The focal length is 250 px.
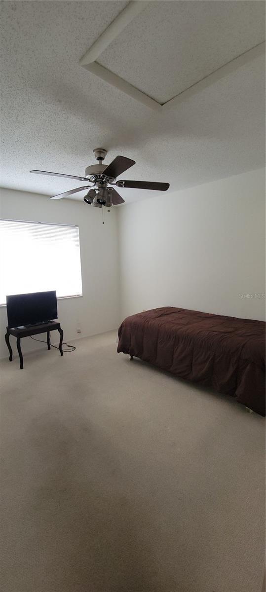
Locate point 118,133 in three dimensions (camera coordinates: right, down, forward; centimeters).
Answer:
(-13, -146, 224)

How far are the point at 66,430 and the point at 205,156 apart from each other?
3132 millimetres

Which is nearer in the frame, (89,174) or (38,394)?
(89,174)

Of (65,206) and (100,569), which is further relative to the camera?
(65,206)

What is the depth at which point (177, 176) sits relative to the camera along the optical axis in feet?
11.2

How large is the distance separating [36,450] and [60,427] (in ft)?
0.94

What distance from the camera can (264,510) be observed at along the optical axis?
1.46 metres

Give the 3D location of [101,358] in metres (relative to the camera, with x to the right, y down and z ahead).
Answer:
(-0.48, 0.96, 3.81)

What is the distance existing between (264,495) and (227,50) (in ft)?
8.60

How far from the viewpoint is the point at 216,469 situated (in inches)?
69.5

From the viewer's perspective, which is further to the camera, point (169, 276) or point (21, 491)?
point (169, 276)

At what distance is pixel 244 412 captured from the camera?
2.39 metres

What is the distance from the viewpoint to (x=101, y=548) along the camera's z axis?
1.30 metres

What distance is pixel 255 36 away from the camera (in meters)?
1.29

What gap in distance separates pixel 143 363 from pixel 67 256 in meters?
2.37

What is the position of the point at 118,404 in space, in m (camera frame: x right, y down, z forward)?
(-0.15, 1.13, 2.58)

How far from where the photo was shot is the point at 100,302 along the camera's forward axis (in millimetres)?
5148

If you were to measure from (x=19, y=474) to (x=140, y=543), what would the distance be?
3.17ft

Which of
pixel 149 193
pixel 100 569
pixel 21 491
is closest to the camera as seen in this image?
pixel 100 569

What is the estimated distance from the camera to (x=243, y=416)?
233 cm

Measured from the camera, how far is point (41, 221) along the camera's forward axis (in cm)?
415

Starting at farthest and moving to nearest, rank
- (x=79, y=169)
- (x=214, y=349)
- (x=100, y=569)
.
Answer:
(x=79, y=169)
(x=214, y=349)
(x=100, y=569)

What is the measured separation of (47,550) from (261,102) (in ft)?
10.2
